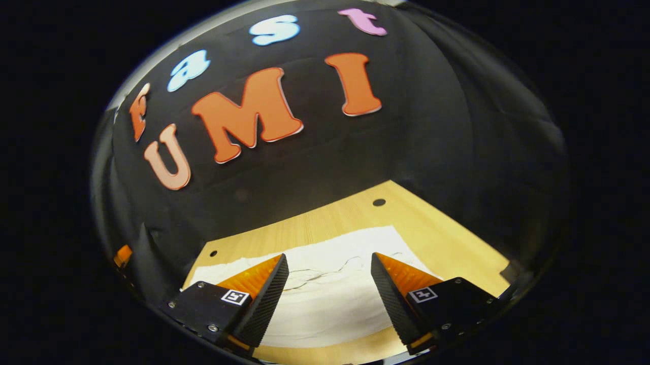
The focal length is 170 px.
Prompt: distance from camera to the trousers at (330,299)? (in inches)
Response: Roughly 11.6 inches from the viewpoint.

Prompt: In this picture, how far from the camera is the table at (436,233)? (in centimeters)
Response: About 38.7 centimeters.

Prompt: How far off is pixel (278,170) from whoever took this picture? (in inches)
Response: I'd estimate 23.9 inches.

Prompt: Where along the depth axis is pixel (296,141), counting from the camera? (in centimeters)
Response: 56.3 centimeters from the camera.

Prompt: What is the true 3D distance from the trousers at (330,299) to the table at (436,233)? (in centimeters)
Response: Best guess: 36.5 centimeters.

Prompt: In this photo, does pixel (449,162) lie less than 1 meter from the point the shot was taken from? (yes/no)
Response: yes

